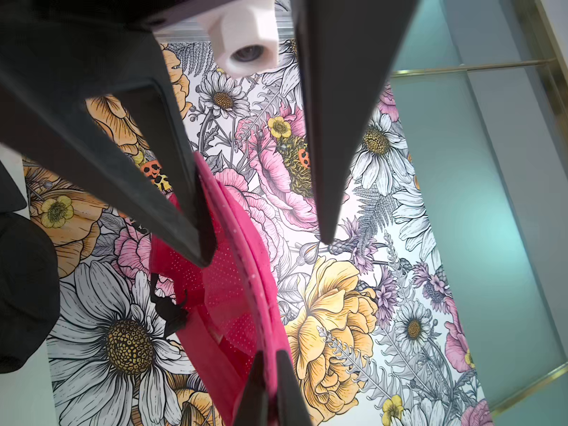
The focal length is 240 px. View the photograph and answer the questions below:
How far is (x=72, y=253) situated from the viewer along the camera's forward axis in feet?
1.375

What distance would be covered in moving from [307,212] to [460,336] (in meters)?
0.544

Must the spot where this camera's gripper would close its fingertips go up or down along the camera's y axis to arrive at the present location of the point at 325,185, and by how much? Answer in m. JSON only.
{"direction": "up", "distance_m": 0.061}

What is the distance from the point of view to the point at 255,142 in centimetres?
57.5

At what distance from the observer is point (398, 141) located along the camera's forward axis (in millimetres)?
728

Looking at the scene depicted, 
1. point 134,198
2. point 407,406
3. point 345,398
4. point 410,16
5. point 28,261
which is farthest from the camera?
point 407,406

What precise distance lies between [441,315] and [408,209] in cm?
28.4

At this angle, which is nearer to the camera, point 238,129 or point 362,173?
point 238,129

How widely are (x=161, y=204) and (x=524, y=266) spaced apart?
53.00 inches

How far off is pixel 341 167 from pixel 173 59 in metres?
0.633

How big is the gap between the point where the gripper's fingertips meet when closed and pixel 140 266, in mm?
456

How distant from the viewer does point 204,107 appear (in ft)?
1.797

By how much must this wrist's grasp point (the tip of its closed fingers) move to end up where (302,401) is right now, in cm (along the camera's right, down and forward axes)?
(1.0, -0.5, -2.8)

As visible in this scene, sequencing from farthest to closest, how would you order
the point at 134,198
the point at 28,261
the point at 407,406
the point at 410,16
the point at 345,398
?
the point at 407,406 > the point at 345,398 > the point at 28,261 > the point at 134,198 > the point at 410,16

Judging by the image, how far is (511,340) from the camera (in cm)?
87.3

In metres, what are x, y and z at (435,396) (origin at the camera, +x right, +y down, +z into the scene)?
(0.388, 0.440, 0.619)

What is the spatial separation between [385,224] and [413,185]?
0.510 feet

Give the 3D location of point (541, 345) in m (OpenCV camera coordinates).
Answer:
(0.942, 0.455, 0.914)

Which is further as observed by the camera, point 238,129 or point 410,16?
point 238,129

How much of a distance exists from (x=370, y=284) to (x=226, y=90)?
57.4 centimetres

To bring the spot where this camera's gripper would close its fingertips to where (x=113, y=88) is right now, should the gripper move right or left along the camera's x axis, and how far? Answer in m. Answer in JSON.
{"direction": "left", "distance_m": 0.045}

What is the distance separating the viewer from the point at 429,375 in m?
0.626

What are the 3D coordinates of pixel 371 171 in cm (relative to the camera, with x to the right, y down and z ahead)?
(24.1, -10.6, 68.2)

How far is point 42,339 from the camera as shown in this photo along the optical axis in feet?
0.991

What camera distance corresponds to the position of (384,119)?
2.390ft

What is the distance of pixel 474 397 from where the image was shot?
651 millimetres

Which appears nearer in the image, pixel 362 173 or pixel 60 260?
pixel 60 260
